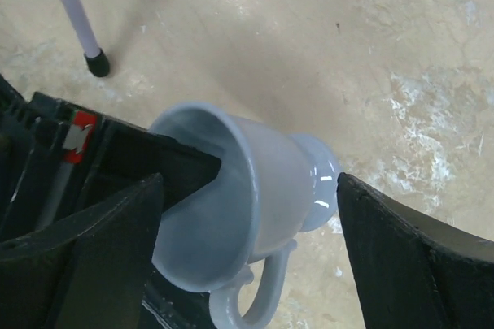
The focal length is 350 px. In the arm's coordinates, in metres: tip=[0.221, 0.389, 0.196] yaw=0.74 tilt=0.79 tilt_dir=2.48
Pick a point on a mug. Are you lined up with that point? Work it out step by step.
Mug: pixel (231, 227)
Spot straight below the gripper: (247, 201)
Error right in the image ≈ -0.019 m
Error up in the image ≈ -0.026 m
Image right, in the arm's axes = (cos(yaw), sin(yaw)) = (cos(0.74), sin(0.74)) = (0.738, 0.674)
Image up, in the arm's axes = (-sin(yaw), cos(yaw)) = (-0.674, 0.738)
Move = error right × image right + error up × image up = -0.019 × (0.738, 0.674) + (-0.026) × (-0.674, 0.738) = (0.004, -0.032) m
Goal = tip + move = (0.221, 0.389) + (0.004, -0.032) = (0.225, 0.357) m
Distance to move = √(0.004² + (-0.032)²) = 0.032 m
Lined up (within 0.02 m)? 0.032 ≥ 0.02, so no
